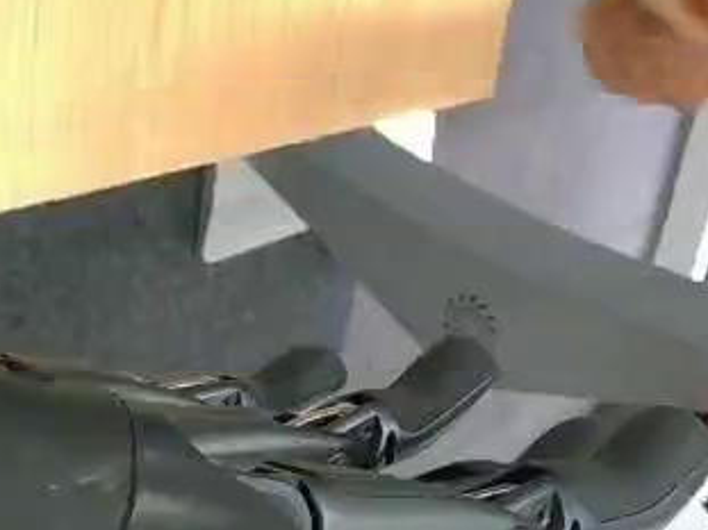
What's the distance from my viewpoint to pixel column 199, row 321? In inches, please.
67.7 inches
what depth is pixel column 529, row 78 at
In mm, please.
2241 millimetres
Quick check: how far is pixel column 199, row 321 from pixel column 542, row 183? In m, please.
1.145 metres
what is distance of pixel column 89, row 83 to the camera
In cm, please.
41.5 centimetres
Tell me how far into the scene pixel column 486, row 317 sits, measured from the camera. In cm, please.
133.4 centimetres
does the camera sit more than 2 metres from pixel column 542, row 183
yep
